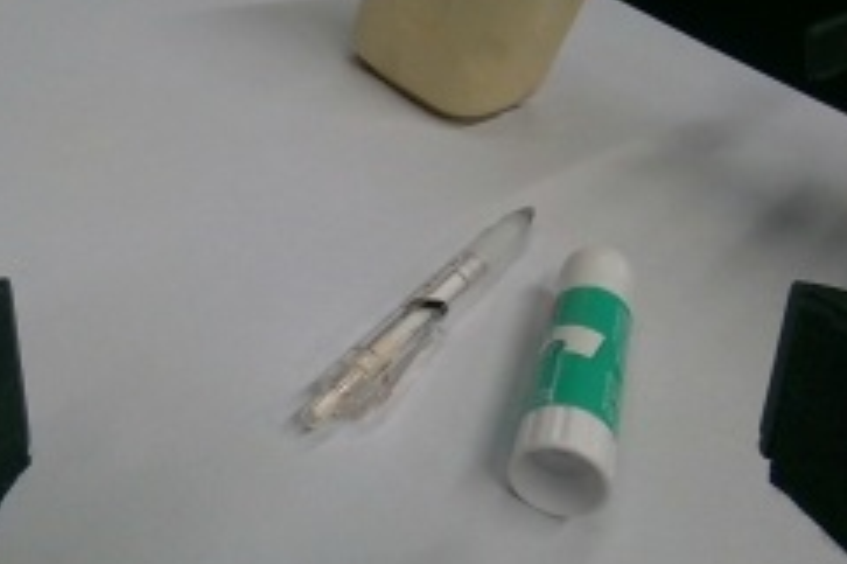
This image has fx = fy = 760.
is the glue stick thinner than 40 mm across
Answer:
Yep.
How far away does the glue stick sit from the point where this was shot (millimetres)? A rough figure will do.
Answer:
190 mm.
